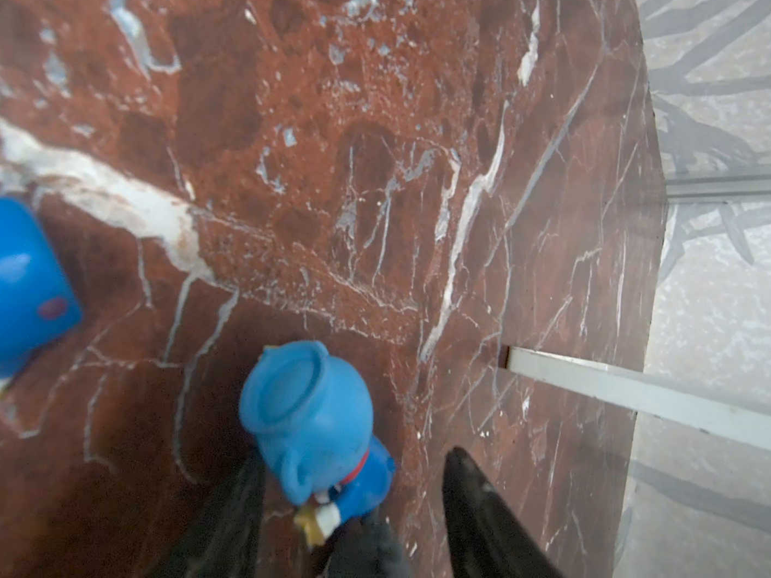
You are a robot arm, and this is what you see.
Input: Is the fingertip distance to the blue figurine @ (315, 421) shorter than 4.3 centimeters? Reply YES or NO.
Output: YES
